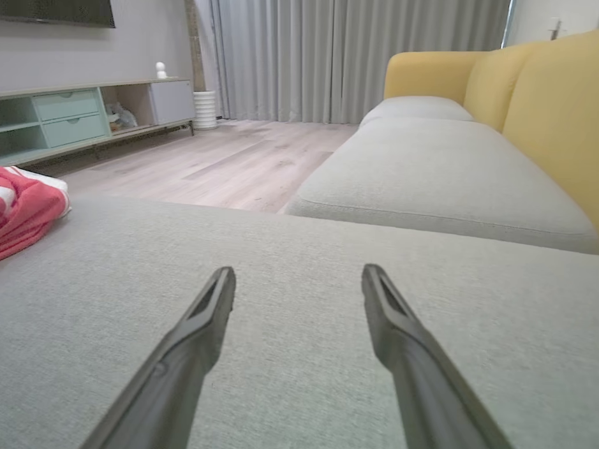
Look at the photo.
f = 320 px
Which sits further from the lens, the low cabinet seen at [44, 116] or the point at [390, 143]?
low cabinet seen at [44, 116]
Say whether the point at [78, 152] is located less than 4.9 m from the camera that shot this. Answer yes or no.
yes
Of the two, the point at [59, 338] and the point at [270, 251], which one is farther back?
point at [270, 251]
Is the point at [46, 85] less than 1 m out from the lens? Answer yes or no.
no
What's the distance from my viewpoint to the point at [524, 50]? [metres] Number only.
1.37
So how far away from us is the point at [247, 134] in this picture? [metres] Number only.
3.13
